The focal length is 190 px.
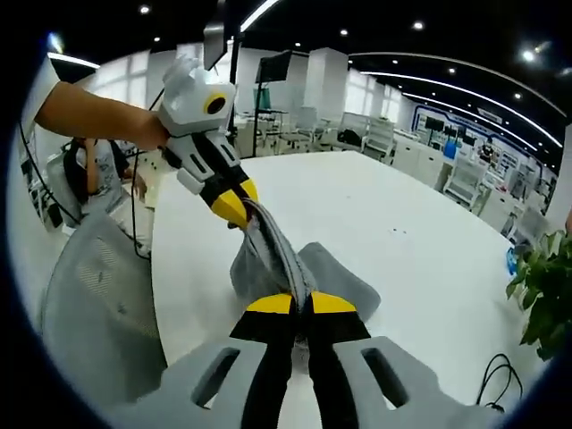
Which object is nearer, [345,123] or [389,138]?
[389,138]

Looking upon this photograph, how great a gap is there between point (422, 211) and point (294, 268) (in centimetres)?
67.7

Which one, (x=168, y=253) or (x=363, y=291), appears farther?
(x=168, y=253)

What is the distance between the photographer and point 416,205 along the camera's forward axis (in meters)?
0.649

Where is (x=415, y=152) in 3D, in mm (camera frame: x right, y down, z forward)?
(1695, -819, 2228)

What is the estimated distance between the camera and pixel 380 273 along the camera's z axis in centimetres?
35.5

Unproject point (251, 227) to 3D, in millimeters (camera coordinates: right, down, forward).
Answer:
(-41, 16, 174)

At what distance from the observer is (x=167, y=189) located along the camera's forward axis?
56.8 cm

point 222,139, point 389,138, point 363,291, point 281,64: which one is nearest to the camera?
point 222,139

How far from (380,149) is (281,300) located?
2.980m

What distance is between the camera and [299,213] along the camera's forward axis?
20.62 inches

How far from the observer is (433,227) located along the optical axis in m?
0.521

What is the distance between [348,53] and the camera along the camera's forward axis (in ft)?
11.054

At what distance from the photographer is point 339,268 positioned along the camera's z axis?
0.328m

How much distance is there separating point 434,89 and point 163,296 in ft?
23.327

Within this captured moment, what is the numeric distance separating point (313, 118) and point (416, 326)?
358.8cm

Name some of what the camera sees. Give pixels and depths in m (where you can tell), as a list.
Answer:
- table (392, 232): 0.479 m
- towel (269, 259): 0.151 m
- grey mesh chair (94, 304)

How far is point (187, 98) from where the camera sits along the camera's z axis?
14.3 cm
